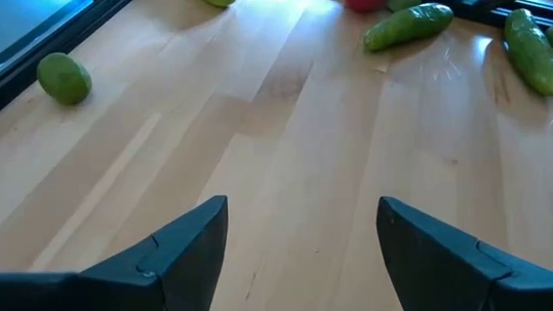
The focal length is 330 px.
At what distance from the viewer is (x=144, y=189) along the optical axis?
1.019 ft

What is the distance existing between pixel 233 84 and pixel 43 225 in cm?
24.3

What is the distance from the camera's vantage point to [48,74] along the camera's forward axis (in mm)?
339

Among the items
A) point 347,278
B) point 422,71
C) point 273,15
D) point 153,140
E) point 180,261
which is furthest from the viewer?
point 273,15

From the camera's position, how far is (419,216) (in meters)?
0.09

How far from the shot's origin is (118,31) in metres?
0.45

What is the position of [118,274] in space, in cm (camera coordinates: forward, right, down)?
(6.1, -3.0, 2.2)

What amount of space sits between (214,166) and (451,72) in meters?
0.35

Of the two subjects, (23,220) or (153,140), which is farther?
(153,140)

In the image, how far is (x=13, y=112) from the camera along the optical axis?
0.35 metres

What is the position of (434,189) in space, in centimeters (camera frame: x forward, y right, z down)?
(33.7, 16.0, 3.4)

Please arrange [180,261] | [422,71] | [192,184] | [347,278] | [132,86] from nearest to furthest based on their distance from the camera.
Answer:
[180,261] → [347,278] → [192,184] → [132,86] → [422,71]

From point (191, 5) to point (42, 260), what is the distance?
1.304 feet

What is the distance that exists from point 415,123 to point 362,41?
0.16 metres

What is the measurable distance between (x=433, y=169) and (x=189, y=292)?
33.6 centimetres

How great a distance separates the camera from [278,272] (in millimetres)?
276

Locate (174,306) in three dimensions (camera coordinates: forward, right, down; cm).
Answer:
(6.6, -2.0, 3.0)

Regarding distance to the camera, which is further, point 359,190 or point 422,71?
point 422,71

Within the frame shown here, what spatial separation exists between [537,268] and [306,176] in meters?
0.27

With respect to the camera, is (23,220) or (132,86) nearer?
(23,220)

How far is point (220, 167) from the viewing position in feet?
1.09

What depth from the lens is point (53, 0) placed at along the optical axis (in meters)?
2.10

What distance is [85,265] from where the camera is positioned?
26.6 cm
